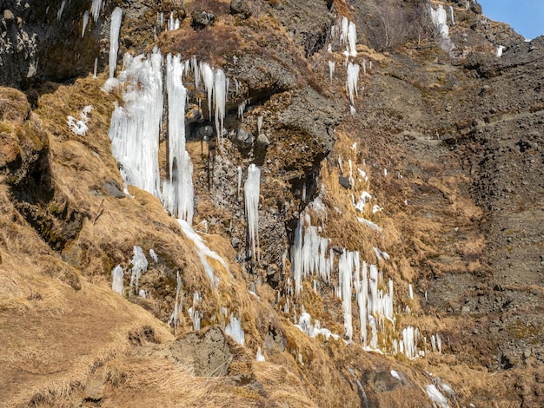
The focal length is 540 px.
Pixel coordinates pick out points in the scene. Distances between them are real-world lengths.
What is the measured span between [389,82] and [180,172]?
24.8 metres

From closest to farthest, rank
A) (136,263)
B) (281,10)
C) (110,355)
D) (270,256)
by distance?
(110,355) → (136,263) → (270,256) → (281,10)

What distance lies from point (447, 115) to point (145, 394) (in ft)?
110

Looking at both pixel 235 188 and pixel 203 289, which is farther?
pixel 235 188

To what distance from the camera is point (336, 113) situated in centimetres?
1856

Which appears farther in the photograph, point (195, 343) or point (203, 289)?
point (203, 289)

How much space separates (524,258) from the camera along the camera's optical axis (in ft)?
85.6

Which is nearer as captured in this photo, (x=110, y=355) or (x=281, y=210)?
(x=110, y=355)

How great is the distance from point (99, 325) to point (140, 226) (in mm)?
4586

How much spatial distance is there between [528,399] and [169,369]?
19.7 metres

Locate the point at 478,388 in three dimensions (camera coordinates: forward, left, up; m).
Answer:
(22.02, -8.34, -7.46)

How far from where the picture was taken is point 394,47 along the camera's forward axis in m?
41.0

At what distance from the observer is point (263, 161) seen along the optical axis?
55.3 ft

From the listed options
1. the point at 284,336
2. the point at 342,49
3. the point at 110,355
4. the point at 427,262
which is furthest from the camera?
the point at 342,49

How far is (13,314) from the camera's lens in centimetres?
589

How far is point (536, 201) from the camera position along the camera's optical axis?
2845 cm

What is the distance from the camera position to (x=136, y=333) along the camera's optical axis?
693 cm

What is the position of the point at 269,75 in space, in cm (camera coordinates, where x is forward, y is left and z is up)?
(1716, 7, 406)

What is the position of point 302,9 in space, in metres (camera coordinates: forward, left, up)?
(22.28, -1.26, 7.98)

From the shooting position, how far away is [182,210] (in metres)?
14.9

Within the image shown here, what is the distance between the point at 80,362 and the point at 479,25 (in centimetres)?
4607

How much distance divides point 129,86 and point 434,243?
19071 mm

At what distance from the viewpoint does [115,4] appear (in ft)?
53.7
